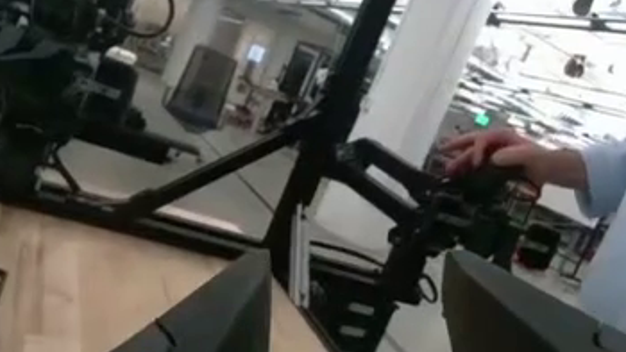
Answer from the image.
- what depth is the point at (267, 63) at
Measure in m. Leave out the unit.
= 4.156
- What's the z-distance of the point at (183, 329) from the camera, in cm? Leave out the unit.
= 7.2
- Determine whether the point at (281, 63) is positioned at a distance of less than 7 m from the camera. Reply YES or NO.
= YES
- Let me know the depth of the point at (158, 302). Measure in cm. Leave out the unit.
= 47.3
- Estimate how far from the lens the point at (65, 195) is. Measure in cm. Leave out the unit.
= 57.1
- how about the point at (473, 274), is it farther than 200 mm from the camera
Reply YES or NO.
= NO
